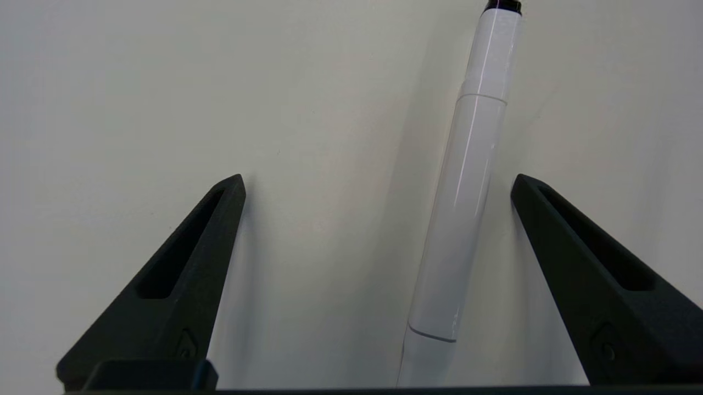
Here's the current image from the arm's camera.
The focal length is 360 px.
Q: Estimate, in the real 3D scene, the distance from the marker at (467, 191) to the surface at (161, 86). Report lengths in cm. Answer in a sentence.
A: The direct distance between the marker at (467, 191) and the surface at (161, 86) works out to 12.5 centimeters.
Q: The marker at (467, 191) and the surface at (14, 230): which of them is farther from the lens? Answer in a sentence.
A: Seen from the camera, of the marker at (467, 191) and the surface at (14, 230) the further one is the surface at (14, 230).
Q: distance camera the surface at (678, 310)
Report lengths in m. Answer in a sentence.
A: The surface at (678, 310) lies at roughly 0.068 meters from the camera.
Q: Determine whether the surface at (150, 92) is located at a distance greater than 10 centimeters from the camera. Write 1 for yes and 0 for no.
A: 1
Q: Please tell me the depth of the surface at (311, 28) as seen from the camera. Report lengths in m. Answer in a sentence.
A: The camera is separated from the surface at (311, 28) by 0.138 meters.
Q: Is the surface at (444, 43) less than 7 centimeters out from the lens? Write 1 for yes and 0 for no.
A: 0
